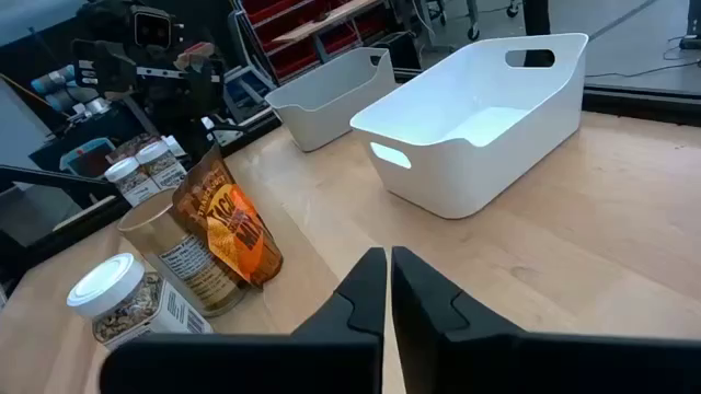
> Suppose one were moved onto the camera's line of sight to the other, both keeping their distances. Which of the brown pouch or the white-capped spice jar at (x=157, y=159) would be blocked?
The white-capped spice jar
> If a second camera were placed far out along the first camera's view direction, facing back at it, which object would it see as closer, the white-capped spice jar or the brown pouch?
The white-capped spice jar
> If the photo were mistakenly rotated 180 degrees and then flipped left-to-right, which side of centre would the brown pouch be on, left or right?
Left
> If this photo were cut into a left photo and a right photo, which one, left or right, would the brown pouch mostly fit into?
Left
